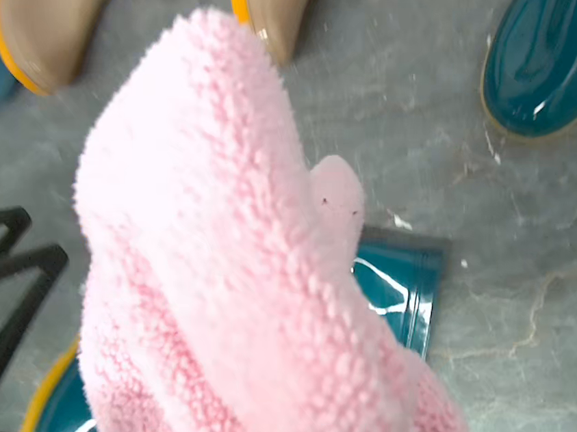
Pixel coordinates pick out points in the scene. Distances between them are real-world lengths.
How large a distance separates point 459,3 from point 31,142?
487mm

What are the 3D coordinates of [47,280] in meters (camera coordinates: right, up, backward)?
(-0.136, -0.034, -0.278)

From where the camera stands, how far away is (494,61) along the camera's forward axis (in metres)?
0.31

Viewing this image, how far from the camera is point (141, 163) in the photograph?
8.4 cm

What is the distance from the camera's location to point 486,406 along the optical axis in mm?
312

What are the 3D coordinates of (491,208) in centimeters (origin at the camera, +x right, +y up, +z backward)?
(15.2, 0.6, -32.8)

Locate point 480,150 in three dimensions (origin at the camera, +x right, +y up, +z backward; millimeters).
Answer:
(148, 47, -337)

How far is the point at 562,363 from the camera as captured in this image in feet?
0.97

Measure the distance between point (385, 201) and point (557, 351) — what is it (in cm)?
15.7

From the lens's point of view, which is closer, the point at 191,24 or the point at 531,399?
the point at 191,24

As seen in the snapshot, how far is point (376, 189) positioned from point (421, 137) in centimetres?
5.3

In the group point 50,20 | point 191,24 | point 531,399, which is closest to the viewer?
point 191,24

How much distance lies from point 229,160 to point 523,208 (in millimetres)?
304

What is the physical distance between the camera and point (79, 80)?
1.774 ft

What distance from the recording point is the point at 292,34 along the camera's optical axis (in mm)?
370

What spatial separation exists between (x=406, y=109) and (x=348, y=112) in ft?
0.17

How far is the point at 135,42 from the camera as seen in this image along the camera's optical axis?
51.2cm

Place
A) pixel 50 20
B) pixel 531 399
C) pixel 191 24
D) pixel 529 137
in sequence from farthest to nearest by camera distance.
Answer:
pixel 50 20 → pixel 529 137 → pixel 531 399 → pixel 191 24

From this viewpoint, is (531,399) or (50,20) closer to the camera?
(531,399)

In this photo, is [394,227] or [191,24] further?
[394,227]

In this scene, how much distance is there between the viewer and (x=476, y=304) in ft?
1.06

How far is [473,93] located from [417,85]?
4.6cm

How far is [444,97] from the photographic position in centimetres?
35.5
